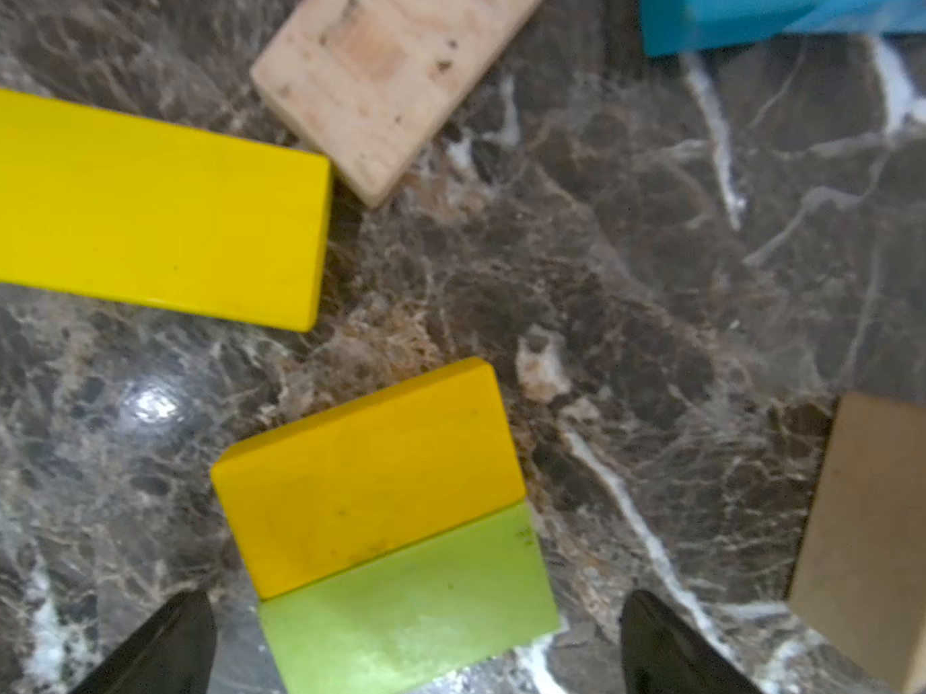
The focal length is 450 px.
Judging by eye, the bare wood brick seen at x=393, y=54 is 8 cm from the camera.
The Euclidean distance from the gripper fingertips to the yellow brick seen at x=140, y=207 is 9 cm.
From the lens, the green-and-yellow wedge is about 9 cm away.
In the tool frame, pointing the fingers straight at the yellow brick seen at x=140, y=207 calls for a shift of 5 cm to the left and 7 cm up.
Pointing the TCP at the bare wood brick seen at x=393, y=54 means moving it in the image up.
